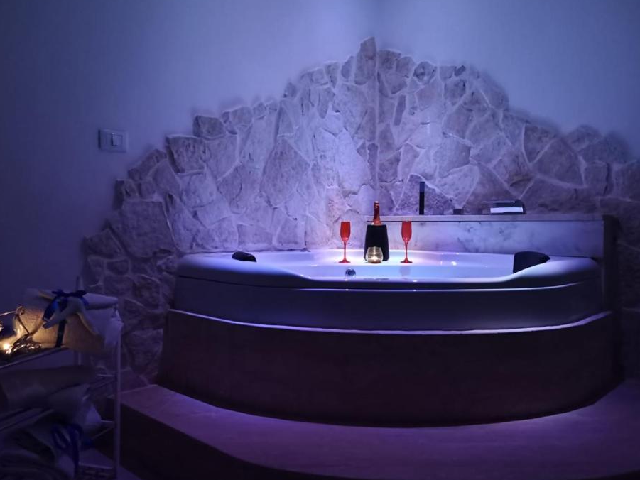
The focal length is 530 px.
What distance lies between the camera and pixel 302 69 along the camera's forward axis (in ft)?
10.0

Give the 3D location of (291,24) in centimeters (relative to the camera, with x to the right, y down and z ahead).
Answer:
(-16, -122, 298)

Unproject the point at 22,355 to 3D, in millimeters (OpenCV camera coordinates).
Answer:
(-821, 318, 1435)

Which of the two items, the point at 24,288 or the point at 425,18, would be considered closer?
the point at 24,288

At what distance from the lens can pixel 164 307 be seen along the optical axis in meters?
2.26

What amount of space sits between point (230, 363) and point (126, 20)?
148cm

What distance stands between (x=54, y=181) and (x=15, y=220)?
20cm

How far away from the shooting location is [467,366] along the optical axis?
1.63 meters

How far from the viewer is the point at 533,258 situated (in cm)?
229

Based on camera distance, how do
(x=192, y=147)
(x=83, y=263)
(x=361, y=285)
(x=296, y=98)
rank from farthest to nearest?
(x=296, y=98) → (x=192, y=147) → (x=83, y=263) → (x=361, y=285)

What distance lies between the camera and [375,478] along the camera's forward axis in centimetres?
127

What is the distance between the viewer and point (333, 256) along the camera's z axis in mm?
2996

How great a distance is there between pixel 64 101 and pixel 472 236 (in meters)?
2.06

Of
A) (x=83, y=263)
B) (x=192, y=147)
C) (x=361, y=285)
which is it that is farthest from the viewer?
(x=192, y=147)

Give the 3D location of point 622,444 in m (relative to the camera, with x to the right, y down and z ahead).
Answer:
(0.85, 0.57, 1.49)

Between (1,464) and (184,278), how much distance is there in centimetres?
95

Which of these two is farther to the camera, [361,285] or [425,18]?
[425,18]

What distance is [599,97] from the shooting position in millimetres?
2601

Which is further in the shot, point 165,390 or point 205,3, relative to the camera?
point 205,3

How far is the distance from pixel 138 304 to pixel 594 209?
7.19 ft

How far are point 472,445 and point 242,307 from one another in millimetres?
866

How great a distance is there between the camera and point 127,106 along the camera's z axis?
219 cm

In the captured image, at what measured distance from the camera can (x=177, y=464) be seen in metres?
1.64
